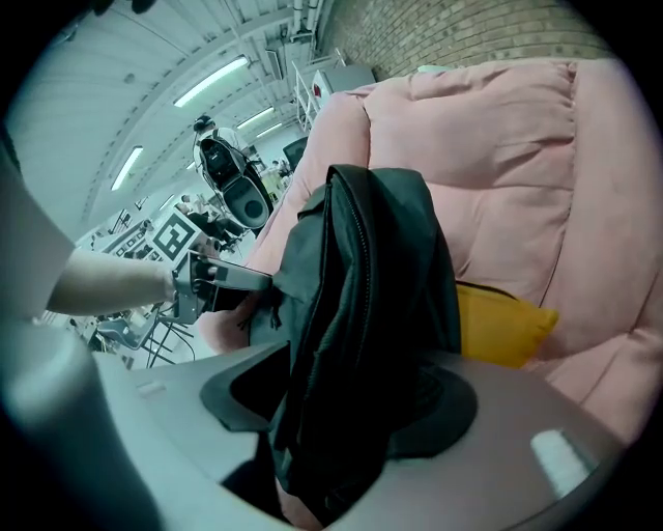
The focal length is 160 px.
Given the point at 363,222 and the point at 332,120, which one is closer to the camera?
the point at 363,222

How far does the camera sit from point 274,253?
32.1 cm

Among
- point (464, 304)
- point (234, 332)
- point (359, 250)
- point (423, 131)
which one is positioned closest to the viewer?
point (359, 250)

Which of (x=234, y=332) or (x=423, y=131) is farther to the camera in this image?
(x=234, y=332)

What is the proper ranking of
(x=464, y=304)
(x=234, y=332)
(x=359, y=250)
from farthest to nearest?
(x=234, y=332), (x=464, y=304), (x=359, y=250)

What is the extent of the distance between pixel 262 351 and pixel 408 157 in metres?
0.323

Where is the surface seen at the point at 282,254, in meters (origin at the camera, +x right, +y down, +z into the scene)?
(-0.101, -0.024, 0.317)

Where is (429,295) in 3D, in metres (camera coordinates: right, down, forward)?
(0.070, 0.021, 0.101)

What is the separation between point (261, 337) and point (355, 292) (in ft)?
0.740

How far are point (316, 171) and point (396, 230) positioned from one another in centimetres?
28.4

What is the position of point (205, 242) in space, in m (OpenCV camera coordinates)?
(-0.212, -0.040, 0.222)

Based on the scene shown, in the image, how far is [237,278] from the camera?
23.1cm

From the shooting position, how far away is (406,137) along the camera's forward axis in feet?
0.652

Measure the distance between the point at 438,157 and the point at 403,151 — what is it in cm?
6.2

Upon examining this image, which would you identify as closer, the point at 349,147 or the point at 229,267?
the point at 229,267

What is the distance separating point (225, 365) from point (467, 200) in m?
0.323

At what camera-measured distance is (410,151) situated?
20.9 cm

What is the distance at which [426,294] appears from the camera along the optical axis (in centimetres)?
10.1

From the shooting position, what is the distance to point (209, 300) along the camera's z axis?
22.0 centimetres

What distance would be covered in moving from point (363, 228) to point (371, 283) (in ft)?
0.108

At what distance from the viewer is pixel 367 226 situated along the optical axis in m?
0.091

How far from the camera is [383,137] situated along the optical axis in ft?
0.755

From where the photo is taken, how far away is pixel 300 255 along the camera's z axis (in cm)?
20.5
